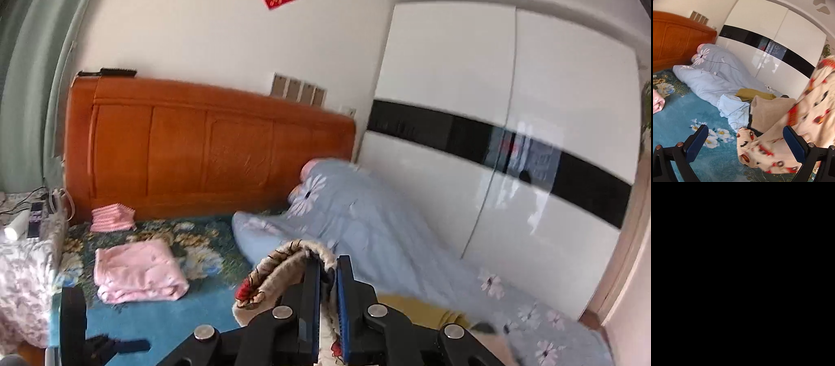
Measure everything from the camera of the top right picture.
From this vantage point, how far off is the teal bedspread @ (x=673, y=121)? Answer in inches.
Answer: Estimated at 12.6 inches.
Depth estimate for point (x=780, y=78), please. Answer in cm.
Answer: Estimated at 164.2 centimetres.
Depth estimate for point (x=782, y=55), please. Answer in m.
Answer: Looks like 1.505 metres.
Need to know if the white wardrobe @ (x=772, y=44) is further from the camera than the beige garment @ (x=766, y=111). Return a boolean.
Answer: true
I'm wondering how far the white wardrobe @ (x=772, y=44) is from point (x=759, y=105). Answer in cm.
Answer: Approximately 143.0 centimetres.
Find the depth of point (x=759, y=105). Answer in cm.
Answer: Somewhere near 52.4 centimetres.
